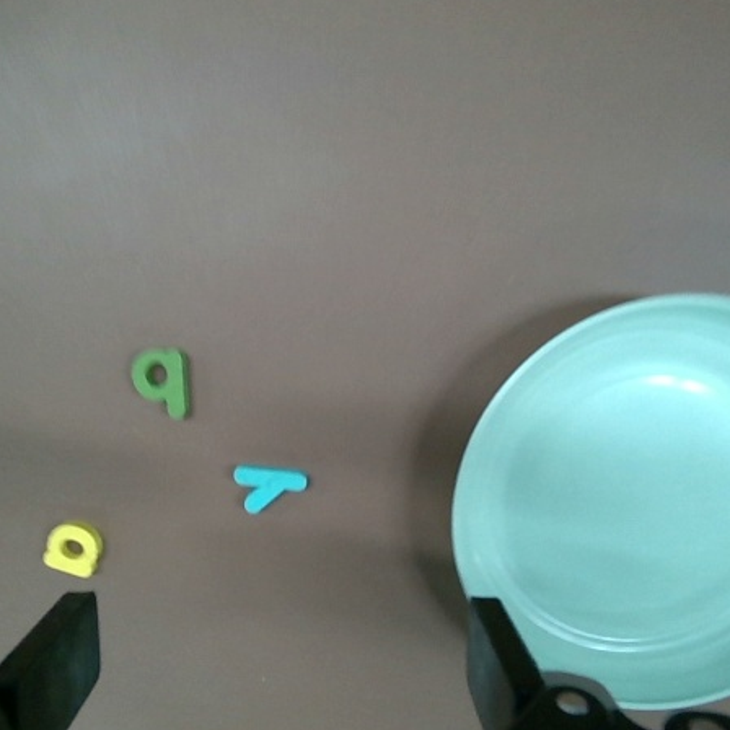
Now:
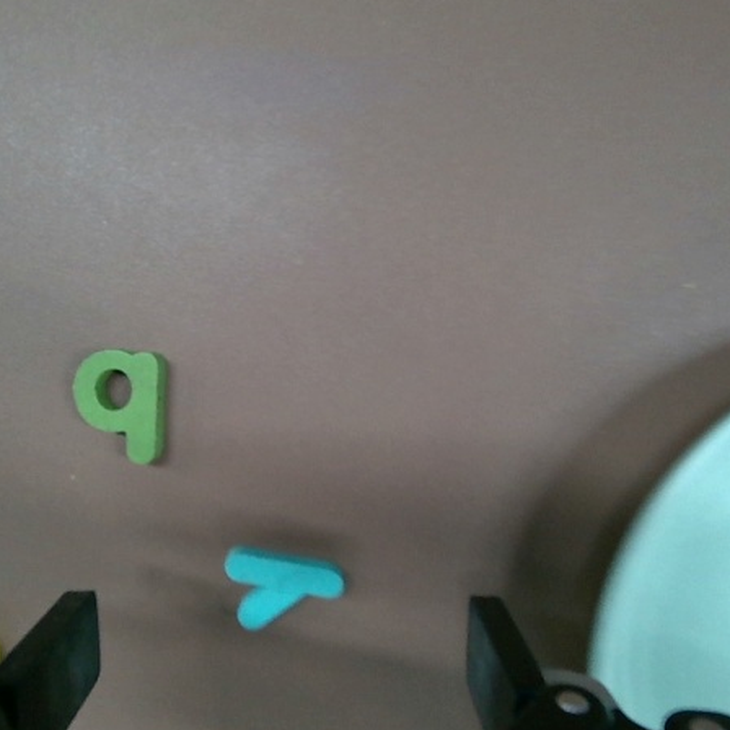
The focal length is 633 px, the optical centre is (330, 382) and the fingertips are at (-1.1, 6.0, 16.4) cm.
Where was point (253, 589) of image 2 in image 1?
[252, 489]
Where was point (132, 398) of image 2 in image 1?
[168, 380]
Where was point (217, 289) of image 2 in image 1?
[214, 307]
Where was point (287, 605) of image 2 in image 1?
[273, 497]
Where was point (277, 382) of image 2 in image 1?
[257, 361]
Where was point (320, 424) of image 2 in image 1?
[285, 385]
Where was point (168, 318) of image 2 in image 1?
[186, 327]
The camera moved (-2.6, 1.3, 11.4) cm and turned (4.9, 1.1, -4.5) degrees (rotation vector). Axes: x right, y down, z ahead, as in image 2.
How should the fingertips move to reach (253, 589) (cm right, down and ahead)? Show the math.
Same point in image 1: (252, 489)
Lens distortion: small
Without the rotation = (252, 489) rotated by (-4.9, -1.1, 4.5) degrees = (228, 539)
Disparity in y = 539 - 589 = -50 px
Pixels from centre = 539 - 382 = 157 px
Depth = (focal length * move down - pixels from centre * move ahead) / disparity = (633 * 1.3 - 157 * 11.4) / (-50) = (822.9 - 1789.8) / (-50) = -966.9 / (-50) = 19.3 cm
Right of the camera = (x - centre x) * depth / focal length = (253 - 330) * 19.3 / 633 = -2.3 cm
Down from the camera = (y - centre y) * depth / focal length = (589 - 382) * 19.3 / 633 = 6.3 cm
Offset = (right, down, depth) - fingertips = (-2.3, 6.3, 19.3) - (-1.1, 6.0, 16.4) = (-1.2, 0.3, 2.9) cm
Between the fingers? no
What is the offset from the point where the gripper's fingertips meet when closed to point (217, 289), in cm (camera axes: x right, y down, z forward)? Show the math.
Same point in image 1: (214, 307)
Lens distortion: small
Without the rotation = (214, 307) rotated by (-4.9, -1.1, 4.5) degrees = (206, 352)
Disparity in y = 352 - 289 = 63 px
Pixels from centre = 352 - 382 = -30 px
Depth = (focal length * move down - pixels from centre * move ahead) / disparity = (633 * 1.3 - (-30) * 11.4) / 63 = (822.9 - (-342)) / 63 = 1164.9 / 63 = 18.5 cm
Right of the camera = (x - centre x) * depth / focal length = (217 - 330) * 18.5 / 633 = -3.3 cm
Down from the camera = (y - centre y) * depth / focal length = (289 - 382) * 18.5 / 633 = -2.7 cm
Offset = (right, down, depth) - fingertips = (-3.3, -2.7, 18.5) - (-1.1, 6.0, 16.4) = (-2.2, -8.7, 2.1) cm
Between the fingers? no
